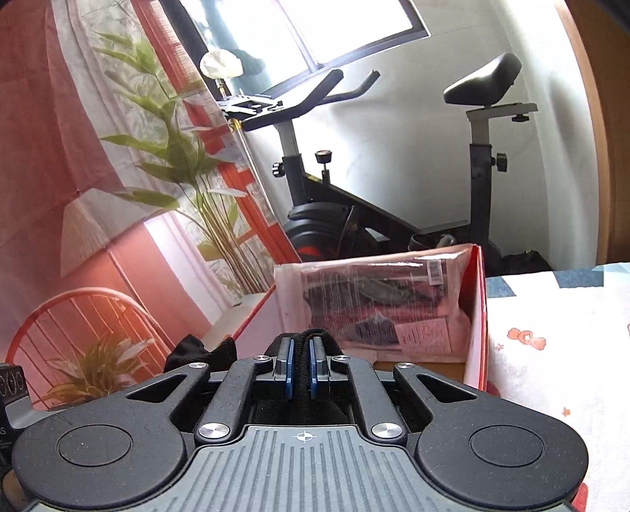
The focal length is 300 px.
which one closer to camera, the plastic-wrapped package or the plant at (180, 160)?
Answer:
plastic-wrapped package
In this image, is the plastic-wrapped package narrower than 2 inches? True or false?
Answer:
false
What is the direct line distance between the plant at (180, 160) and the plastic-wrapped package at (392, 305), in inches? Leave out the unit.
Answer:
24.5
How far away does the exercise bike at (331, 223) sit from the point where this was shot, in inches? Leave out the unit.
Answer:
38.1
